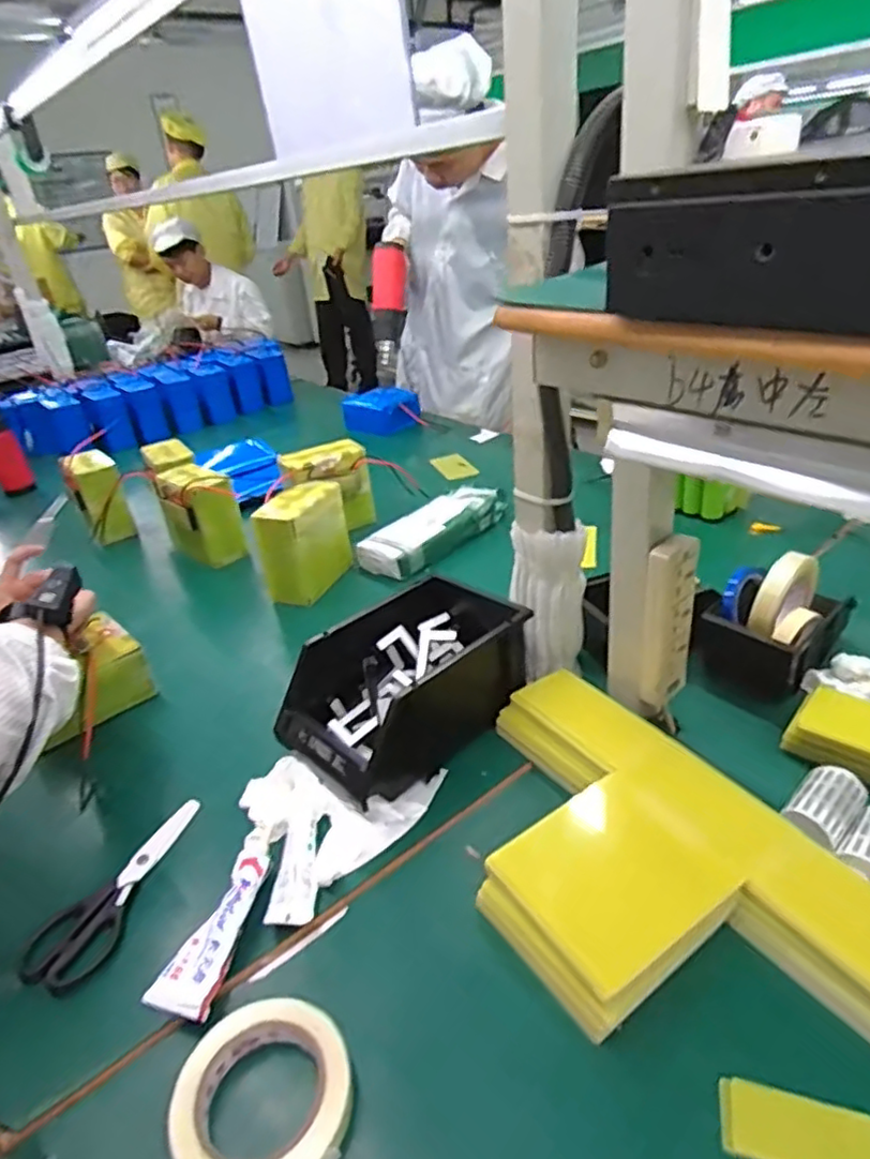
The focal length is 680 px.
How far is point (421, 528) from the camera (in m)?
1.13
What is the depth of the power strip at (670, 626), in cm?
65.9
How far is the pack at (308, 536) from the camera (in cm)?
107.3
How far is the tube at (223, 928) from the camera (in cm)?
56.8
